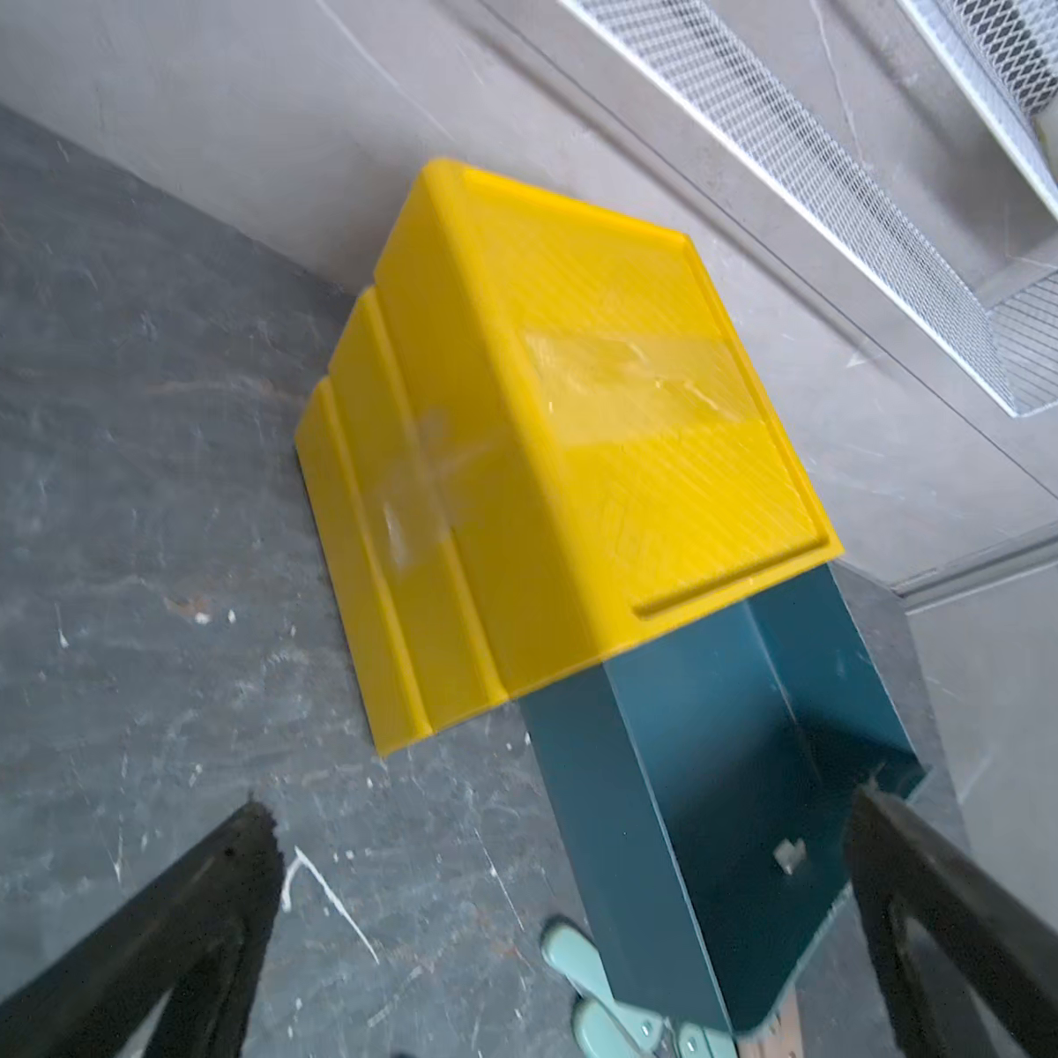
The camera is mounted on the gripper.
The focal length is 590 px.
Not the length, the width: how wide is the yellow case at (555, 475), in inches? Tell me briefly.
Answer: Roughly 10.5 inches.
